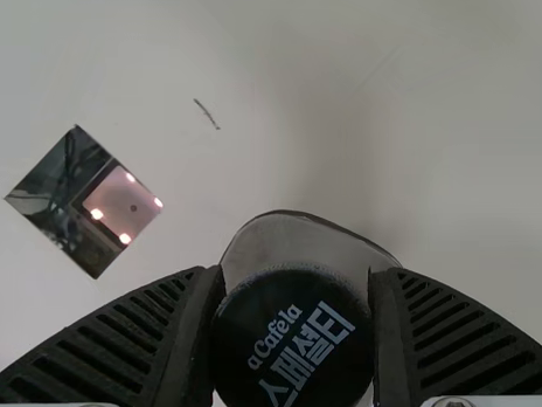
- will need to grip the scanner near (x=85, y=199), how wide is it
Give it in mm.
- 70 millimetres.
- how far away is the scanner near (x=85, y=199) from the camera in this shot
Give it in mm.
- 265 millimetres.
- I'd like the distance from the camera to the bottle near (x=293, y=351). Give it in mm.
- 101 millimetres.
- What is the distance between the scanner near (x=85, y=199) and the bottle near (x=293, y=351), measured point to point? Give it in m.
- 0.218 metres.
